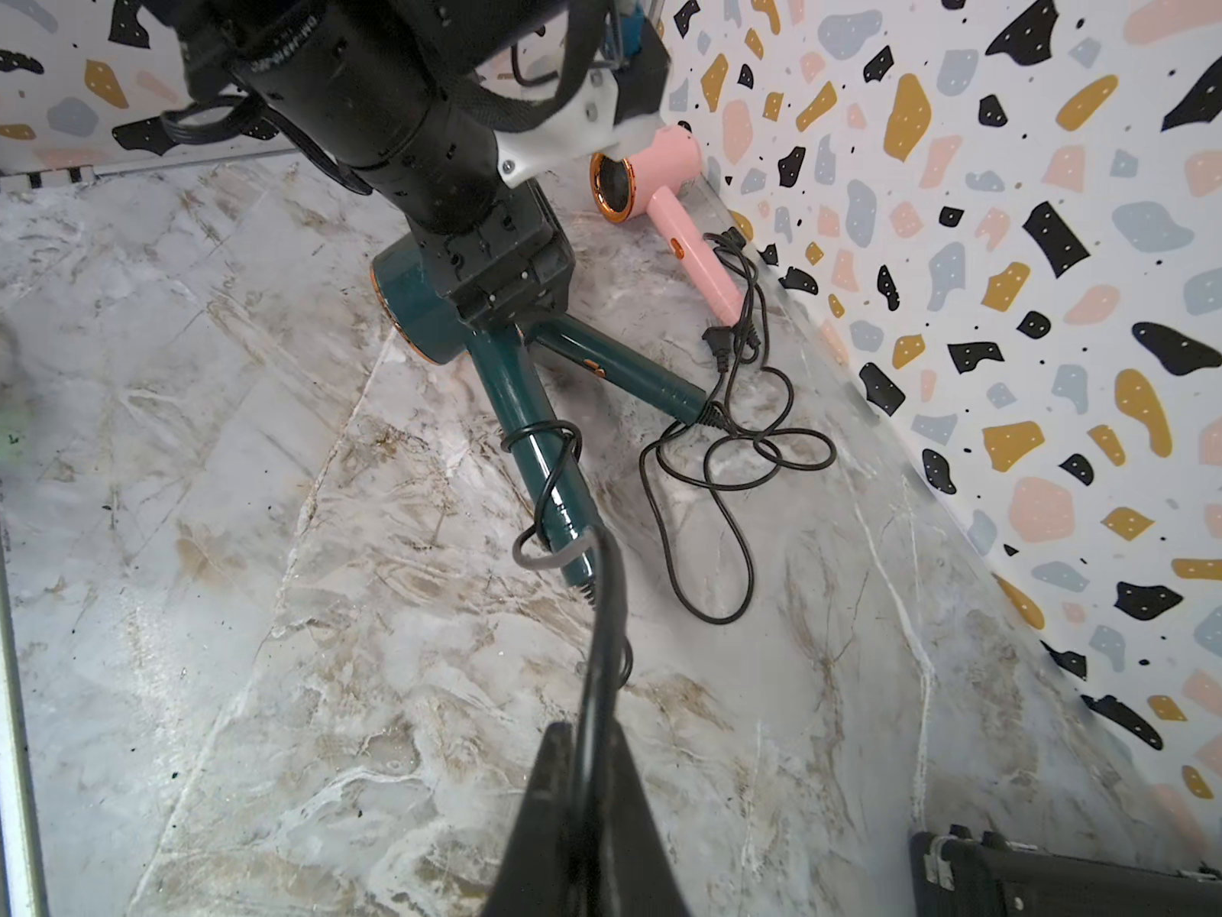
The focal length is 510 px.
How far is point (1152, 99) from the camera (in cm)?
34.4
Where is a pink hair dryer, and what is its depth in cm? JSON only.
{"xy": [637, 183], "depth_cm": 53.6}
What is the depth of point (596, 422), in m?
0.474
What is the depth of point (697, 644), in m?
0.409
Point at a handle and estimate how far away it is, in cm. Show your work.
Pixel: (709, 275)
Edges: (653, 194), (738, 318)
Size in the image = √((738 − 653)² + (318 − 194)²) = 150 px
Real size ≈ 15.8 cm
Depth = focal length × real size / size in the image = 510 × 15.8 / 150 = 53.7 cm
